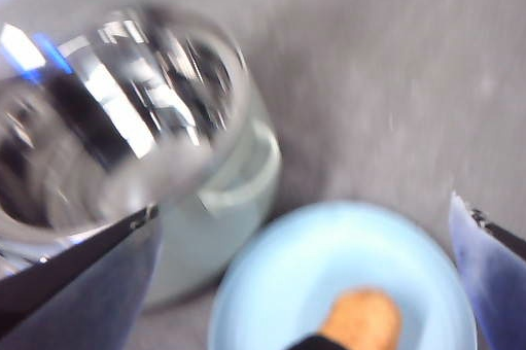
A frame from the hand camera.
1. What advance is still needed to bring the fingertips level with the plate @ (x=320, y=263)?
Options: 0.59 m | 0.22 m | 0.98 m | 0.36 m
0.22 m
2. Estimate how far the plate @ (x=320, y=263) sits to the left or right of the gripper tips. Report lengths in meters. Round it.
Right: 0.01 m
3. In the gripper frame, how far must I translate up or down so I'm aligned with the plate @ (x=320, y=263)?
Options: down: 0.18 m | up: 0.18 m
down: 0.18 m
